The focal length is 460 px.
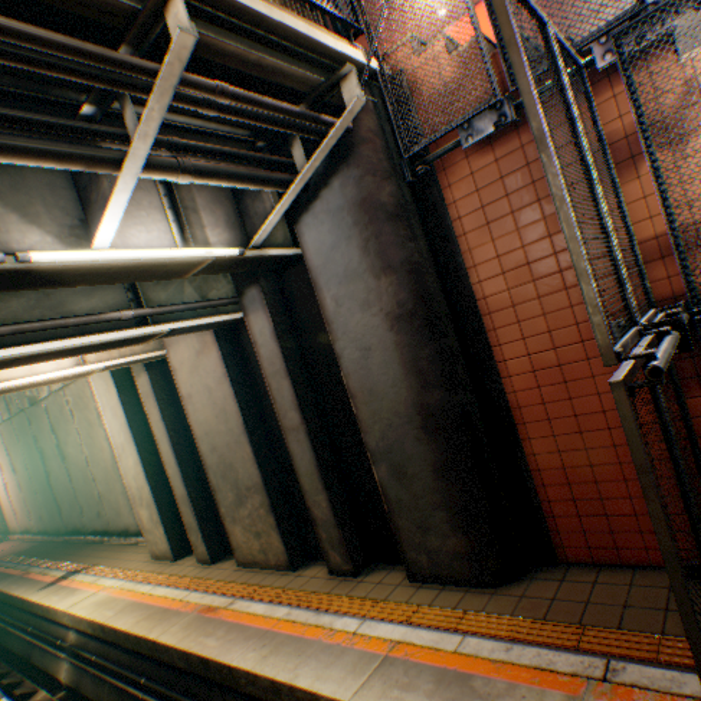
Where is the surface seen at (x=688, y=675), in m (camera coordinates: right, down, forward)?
(2.52, 2.43, 3.20)

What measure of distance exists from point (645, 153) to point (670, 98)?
524mm

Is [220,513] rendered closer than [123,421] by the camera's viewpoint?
Yes

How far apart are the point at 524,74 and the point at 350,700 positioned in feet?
16.9

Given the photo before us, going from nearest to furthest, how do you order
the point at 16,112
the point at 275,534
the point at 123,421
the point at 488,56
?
the point at 16,112 < the point at 488,56 < the point at 275,534 < the point at 123,421

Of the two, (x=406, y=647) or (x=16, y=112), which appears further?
(x=406, y=647)

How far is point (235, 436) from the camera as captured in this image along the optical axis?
25.7ft

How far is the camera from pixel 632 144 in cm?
401

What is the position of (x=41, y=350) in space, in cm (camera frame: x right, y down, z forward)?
(-333, 1, 524)

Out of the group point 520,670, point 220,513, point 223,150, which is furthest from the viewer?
point 220,513

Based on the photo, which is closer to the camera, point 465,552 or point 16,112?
point 16,112

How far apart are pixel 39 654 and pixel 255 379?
8.64 m

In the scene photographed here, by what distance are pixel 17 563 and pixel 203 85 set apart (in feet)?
58.2

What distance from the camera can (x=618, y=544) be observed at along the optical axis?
4.70 metres

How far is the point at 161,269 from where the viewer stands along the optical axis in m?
5.22

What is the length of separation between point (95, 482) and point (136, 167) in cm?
1336

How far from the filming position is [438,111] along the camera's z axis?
5111 millimetres

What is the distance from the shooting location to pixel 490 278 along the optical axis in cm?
507

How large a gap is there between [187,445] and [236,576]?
274cm

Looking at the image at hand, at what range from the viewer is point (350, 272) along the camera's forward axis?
5.58 m

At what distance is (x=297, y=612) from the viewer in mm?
6152

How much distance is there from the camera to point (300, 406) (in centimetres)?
662

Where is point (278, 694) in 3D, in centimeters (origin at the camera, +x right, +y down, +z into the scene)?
(-77, 377, 498)
